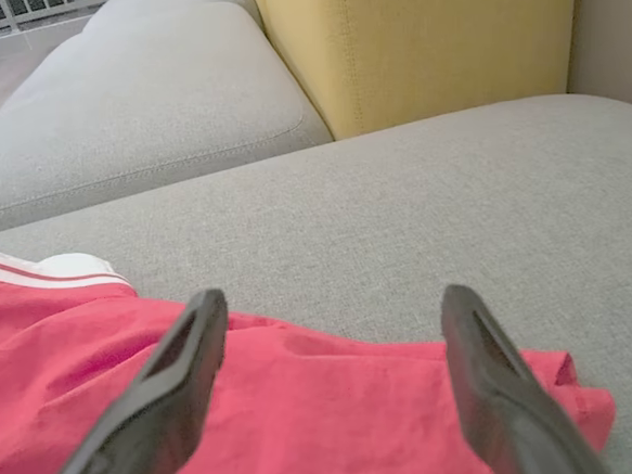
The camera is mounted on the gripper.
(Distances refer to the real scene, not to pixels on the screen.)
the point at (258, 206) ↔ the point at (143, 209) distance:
11.3 centimeters
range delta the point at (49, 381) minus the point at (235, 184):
-21.5 centimeters
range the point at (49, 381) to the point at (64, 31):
401.3 centimeters
